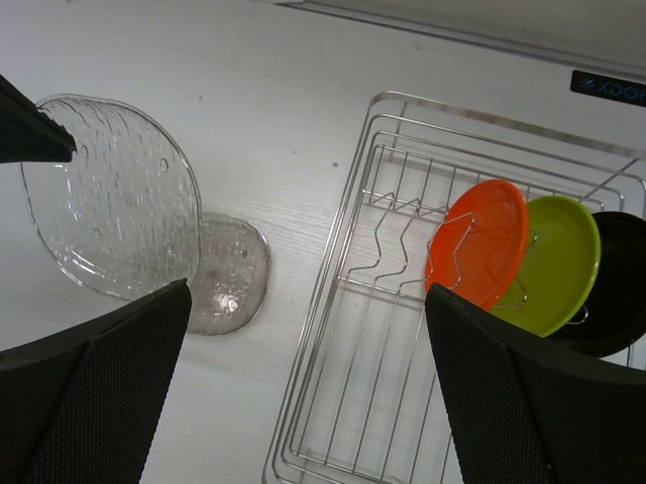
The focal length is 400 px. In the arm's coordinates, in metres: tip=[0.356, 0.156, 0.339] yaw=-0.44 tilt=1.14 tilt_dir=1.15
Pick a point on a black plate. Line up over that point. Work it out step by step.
Black plate: pixel (616, 323)
Spot straight below the gripper: (330, 330)
Offset right in the image ≈ 0.255 m
Offset up in the image ≈ 0.002 m
Image right, in the arm's axes = (cos(yaw), sin(yaw)) = (cos(-0.44), sin(-0.44)) = (0.905, -0.426)
Image up, in the arm's axes = (-sin(yaw), cos(yaw)) = (0.426, 0.905)
Move = offset right × image right + offset up × image up = 0.255 × (0.905, -0.426) + 0.002 × (0.426, 0.905) = (0.232, -0.107) m
Target = tip + move = (0.356, 0.156) + (0.232, -0.107) = (0.588, 0.049) m
Length of the move = √(0.232² + (-0.107)²) = 0.255 m
Lined up before moving (within 0.02 m)? 0.255 ≥ 0.02, so no
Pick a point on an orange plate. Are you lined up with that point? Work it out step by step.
Orange plate: pixel (478, 271)
Spot straight below the gripper: (330, 330)
Offset right in the image ≈ 0.143 m
Offset up in the image ≈ 0.051 m
Image right, in the arm's axes = (cos(yaw), sin(yaw)) = (cos(-0.44), sin(-0.44)) = (0.905, -0.426)
Image up, in the arm's axes = (-sin(yaw), cos(yaw)) = (0.426, 0.905)
Move = offset right × image right + offset up × image up = 0.143 × (0.905, -0.426) + 0.051 × (0.426, 0.905) = (0.151, -0.015) m
Target = tip + move = (0.356, 0.156) + (0.151, -0.015) = (0.507, 0.141) m
Length of the move = √(0.151² + (-0.015)²) = 0.152 m
Lined up (within 0.02 m)? 0.152 ≥ 0.02, so no
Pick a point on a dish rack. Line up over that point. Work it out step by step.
Dish rack: pixel (361, 418)
Spot straight below the gripper: (330, 330)
Offset right in the image ≈ 0.036 m
Offset up in the image ≈ -0.097 m
Image right, in the arm's axes = (cos(yaw), sin(yaw)) = (cos(-0.44), sin(-0.44)) = (0.905, -0.426)
Image up, in the arm's axes = (-sin(yaw), cos(yaw)) = (0.426, 0.905)
Move = offset right × image right + offset up × image up = 0.036 × (0.905, -0.426) + (-0.097) × (0.426, 0.905) = (-0.009, -0.103) m
Target = tip + move = (0.356, 0.156) + (-0.009, -0.103) = (0.347, 0.053) m
Length of the move = √((-0.009)² + (-0.103)²) = 0.103 m
Lined up before moving (within 0.02 m)? 0.103 ≥ 0.02, so no
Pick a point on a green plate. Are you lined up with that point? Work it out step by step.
Green plate: pixel (559, 266)
Spot straight below the gripper: (330, 330)
Offset right in the image ≈ 0.214 m
Offset up in the image ≈ 0.053 m
Image right, in the arm's axes = (cos(yaw), sin(yaw)) = (cos(-0.44), sin(-0.44)) = (0.905, -0.426)
Image up, in the arm's axes = (-sin(yaw), cos(yaw)) = (0.426, 0.905)
Move = offset right × image right + offset up × image up = 0.214 × (0.905, -0.426) + 0.053 × (0.426, 0.905) = (0.216, -0.043) m
Target = tip + move = (0.356, 0.156) + (0.216, -0.043) = (0.572, 0.113) m
Length of the move = √(0.216² + (-0.043)²) = 0.220 m
Lined up (within 0.02 m)? 0.220 ≥ 0.02, so no
